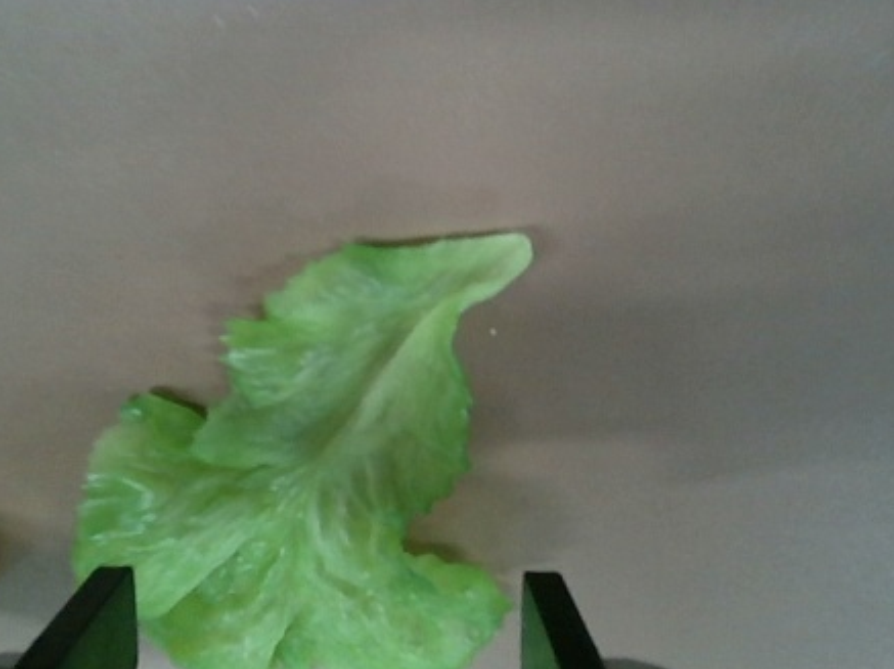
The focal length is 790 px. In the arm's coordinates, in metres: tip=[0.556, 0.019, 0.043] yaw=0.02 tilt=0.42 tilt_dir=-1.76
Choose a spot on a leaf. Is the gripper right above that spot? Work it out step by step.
Leaf: pixel (262, 512)
Going straight down, the gripper lands at: (353, 493)
Error right in the picture ~ -0.024 m
Error up in the picture ~ -0.014 m
Picture right, in the arm's axes = (cos(yaw), sin(yaw)) = (cos(0.02), sin(0.02)) = (1.000, 0.020)
Picture up, in the arm's axes = (-sin(yaw), cos(yaw)) = (-0.020, 1.000)
Move = error right * picture right + error up * picture up = -0.024 * (1.000, 0.020) + (-0.014) * (-0.020, 1.000) = (-0.024, -0.014) m
Goal = tip + move = (0.556, 0.019) + (-0.024, -0.014) = (0.532, 0.005) m
Length of the move = sqrt((-0.024)**2 + (-0.014)**2) = 0.028 m
Lined up (within 0.02 m)? 0.028 >= 0.02, so no
